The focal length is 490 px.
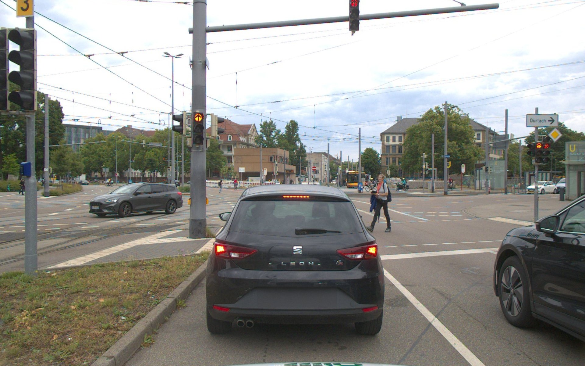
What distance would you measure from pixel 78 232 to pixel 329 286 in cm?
1308

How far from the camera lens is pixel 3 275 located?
24.0ft

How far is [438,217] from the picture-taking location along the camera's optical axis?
22935 mm

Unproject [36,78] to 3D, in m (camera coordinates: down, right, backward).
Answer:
(-1.33, -3.59, -6.76)

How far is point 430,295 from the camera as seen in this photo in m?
6.71

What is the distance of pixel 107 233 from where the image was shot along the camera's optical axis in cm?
1490

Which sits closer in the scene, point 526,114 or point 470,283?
point 470,283

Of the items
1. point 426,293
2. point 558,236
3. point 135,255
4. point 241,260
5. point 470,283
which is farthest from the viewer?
point 135,255

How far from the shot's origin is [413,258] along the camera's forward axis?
992 centimetres

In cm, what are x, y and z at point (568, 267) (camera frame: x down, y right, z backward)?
(74, 242, -440)

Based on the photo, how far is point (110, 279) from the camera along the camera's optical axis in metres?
7.02

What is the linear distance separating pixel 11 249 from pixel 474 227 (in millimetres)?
14758

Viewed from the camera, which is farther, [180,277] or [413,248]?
[413,248]

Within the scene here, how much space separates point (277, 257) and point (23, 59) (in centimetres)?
497

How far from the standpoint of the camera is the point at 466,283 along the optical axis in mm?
7584

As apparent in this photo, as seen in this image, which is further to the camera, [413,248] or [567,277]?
[413,248]

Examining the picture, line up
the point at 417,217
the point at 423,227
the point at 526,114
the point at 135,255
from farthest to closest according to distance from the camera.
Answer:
the point at 417,217
the point at 526,114
the point at 423,227
the point at 135,255

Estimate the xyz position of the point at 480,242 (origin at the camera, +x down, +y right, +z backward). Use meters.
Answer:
(1.59, 4.87, -13.07)

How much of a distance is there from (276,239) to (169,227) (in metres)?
13.0

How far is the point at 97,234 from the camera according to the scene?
1472 cm

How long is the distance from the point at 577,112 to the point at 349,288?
33.3m

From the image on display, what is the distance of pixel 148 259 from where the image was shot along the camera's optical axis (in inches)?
347

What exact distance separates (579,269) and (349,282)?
201 centimetres
